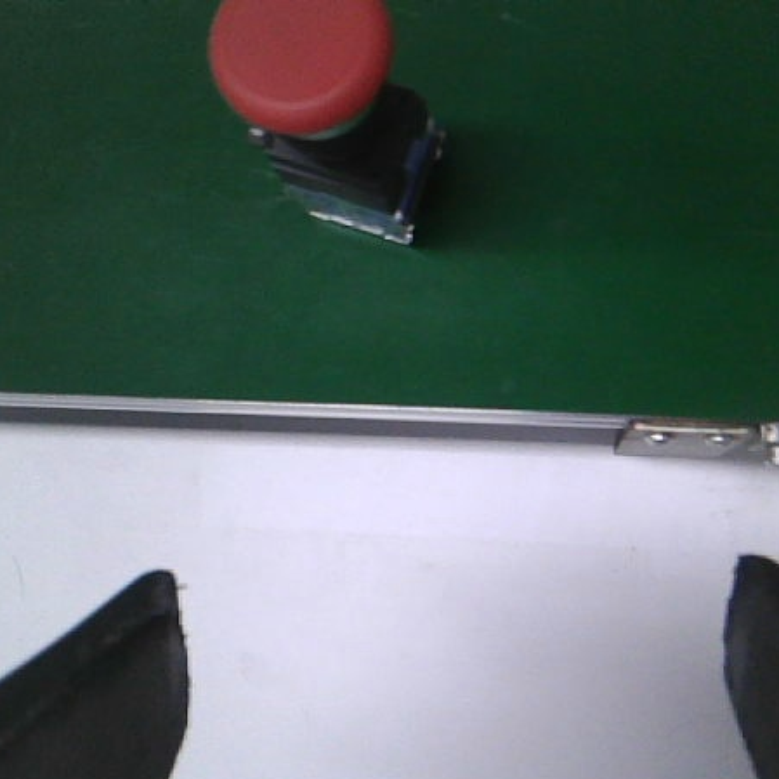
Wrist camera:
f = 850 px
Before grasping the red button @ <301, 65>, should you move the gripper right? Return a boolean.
false
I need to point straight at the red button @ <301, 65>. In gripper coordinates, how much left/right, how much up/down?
left: 3.2 cm, up: 7.2 cm
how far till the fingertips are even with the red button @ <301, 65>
7.5 cm
